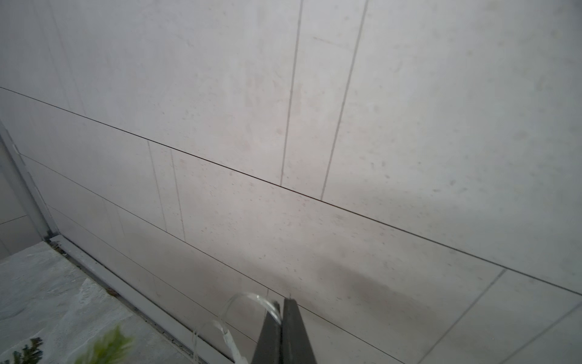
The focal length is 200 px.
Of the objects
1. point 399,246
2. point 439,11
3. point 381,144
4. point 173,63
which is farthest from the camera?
point 173,63

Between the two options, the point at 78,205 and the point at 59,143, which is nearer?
the point at 59,143

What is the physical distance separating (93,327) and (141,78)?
429 mm

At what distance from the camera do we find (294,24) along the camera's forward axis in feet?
0.416

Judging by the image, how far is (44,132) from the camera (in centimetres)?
34.1

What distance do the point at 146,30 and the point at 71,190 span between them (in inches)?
14.97

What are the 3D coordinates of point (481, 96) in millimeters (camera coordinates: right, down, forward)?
(101, -45, 104)

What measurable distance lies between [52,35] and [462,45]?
1.284ft

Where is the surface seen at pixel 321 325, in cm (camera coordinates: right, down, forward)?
(4.2, 13.9, 22.4)

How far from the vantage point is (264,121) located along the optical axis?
0.526 ft

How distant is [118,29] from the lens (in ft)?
0.616

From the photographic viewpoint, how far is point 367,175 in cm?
14.2

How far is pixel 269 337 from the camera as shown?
0.225 feet

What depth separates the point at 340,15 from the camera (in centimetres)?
11.5

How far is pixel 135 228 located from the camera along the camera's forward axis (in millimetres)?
325

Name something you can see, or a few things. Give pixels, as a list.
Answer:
- string lights (270,306)

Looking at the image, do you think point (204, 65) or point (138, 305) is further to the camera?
point (138, 305)

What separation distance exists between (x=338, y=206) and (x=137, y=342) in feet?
1.411
